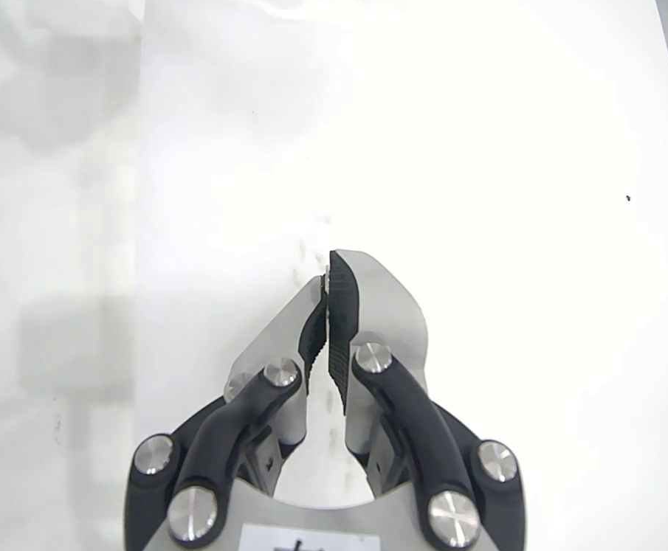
So how far is pixel column 298, row 286 from pixel column 504, row 254? Use inches. Answer: 5 inches
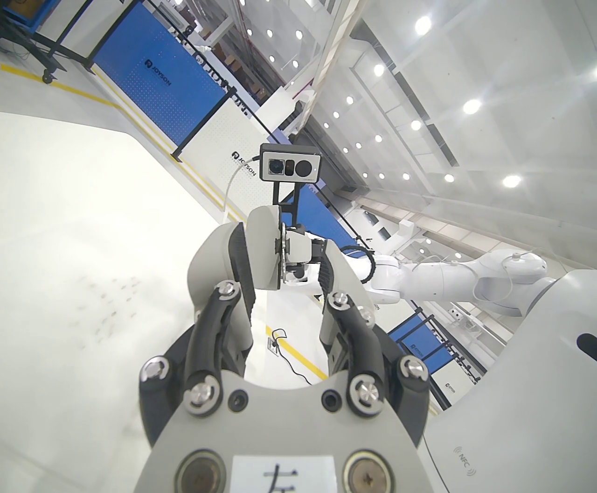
So how far is pixel column 353, row 143 from pixel column 123, row 395? Use inches. Answer: 437 inches
